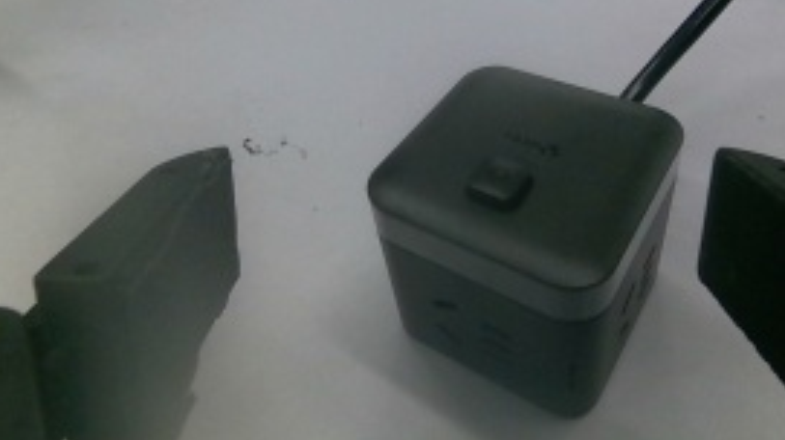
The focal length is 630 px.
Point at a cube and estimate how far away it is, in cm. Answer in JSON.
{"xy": [525, 215], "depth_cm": 13.3}
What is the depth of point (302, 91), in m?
0.277
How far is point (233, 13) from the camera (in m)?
0.340
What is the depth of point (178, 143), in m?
0.260
